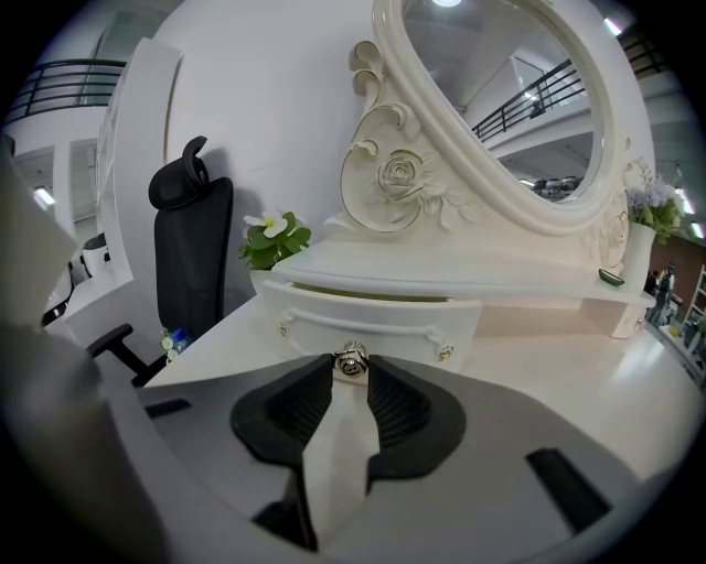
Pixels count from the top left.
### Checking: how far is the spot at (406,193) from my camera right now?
About 191 millimetres.

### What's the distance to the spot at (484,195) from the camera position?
About 178 millimetres.

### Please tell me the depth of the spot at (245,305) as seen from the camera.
About 246 millimetres.

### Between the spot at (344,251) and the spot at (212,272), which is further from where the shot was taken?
The spot at (212,272).

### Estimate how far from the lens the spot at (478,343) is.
About 169 millimetres.

